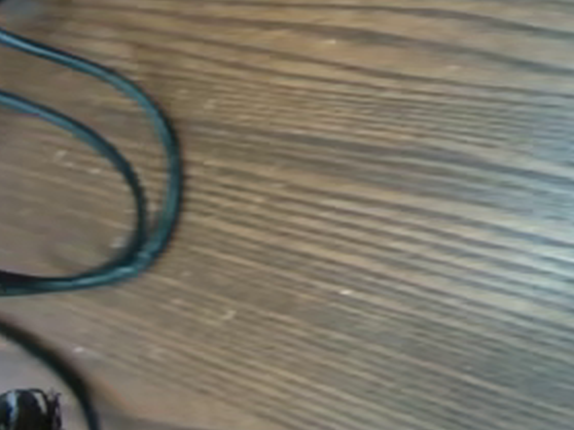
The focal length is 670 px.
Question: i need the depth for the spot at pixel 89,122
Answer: 26.0 centimeters.

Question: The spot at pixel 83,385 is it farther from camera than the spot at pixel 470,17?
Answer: Yes.

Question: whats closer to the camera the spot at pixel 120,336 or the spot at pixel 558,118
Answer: The spot at pixel 558,118.

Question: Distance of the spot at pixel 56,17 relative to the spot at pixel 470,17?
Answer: 16.8 centimeters.

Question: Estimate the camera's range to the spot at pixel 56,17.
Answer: 27.3 centimeters.

